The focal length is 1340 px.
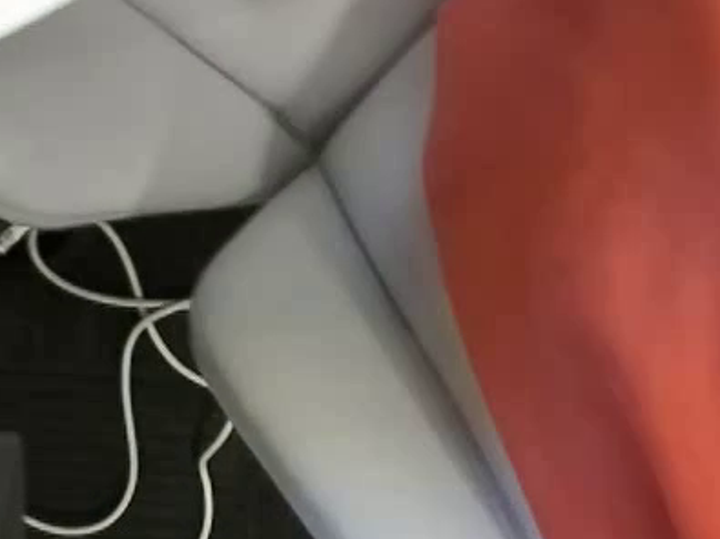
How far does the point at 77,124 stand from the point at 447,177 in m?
0.222

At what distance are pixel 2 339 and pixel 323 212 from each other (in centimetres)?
80.6

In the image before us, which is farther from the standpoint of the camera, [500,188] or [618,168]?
[500,188]

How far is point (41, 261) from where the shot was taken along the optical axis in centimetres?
143.8

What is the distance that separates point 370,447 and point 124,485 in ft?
3.363

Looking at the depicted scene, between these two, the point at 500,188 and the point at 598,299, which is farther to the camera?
the point at 500,188

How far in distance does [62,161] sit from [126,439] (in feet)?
2.798

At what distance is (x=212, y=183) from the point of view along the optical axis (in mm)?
815

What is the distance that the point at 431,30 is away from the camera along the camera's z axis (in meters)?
0.805

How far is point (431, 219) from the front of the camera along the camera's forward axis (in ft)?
2.176

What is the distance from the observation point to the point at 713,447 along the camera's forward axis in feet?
1.598

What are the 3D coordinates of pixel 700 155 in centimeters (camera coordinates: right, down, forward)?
(12.2, -4.1, 52.3)

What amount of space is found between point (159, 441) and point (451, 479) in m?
1.009

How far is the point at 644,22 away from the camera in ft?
1.888

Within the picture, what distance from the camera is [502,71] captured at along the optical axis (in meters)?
0.650

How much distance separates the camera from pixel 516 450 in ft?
1.828

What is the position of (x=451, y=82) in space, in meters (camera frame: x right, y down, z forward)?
(0.043, -0.093, 0.690)

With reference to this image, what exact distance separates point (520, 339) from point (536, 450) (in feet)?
0.155

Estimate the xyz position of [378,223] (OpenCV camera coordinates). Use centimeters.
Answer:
(0.8, -2.5, 73.7)

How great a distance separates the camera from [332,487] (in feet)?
1.957
